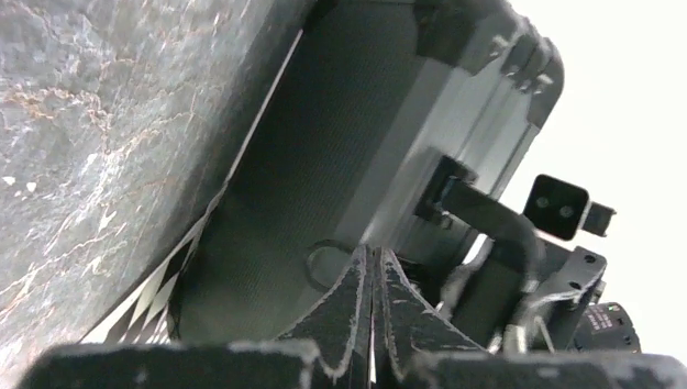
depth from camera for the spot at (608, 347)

328 millimeters

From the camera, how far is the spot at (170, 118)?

205 millimeters

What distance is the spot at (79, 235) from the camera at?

176 millimeters

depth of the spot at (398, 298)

98 millimeters

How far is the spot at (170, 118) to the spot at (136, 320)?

180 millimeters

